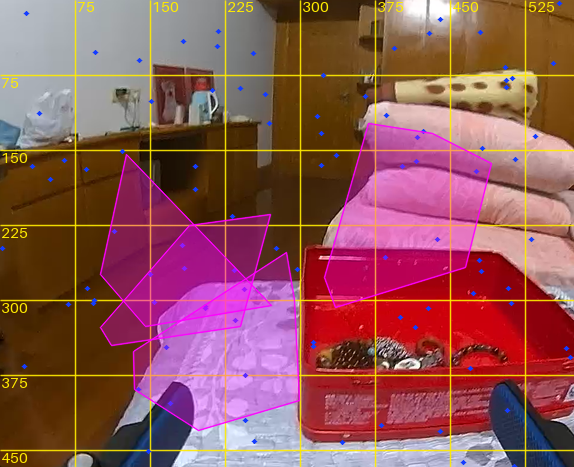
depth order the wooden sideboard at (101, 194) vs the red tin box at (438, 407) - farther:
wooden sideboard
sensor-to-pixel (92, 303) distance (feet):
4.6
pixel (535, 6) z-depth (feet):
7.7
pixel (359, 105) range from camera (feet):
12.1
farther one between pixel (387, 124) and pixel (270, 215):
pixel (270, 215)
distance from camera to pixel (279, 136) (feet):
13.6
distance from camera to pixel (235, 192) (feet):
8.9
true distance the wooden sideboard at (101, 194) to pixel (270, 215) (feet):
4.2
